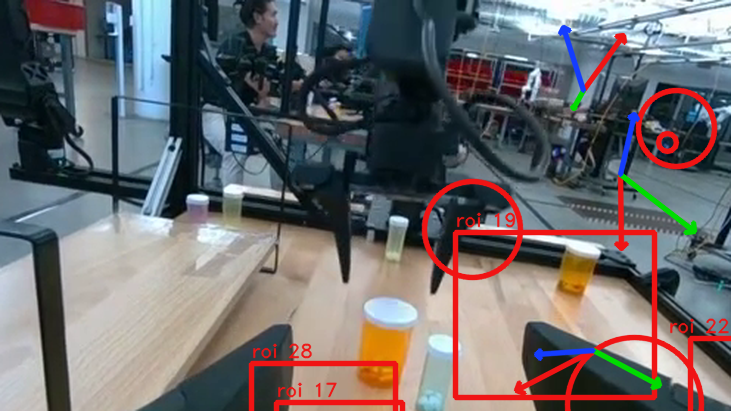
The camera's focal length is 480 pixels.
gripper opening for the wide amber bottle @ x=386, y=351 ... 4.1 cm
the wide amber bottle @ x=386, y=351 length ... 7.7 cm
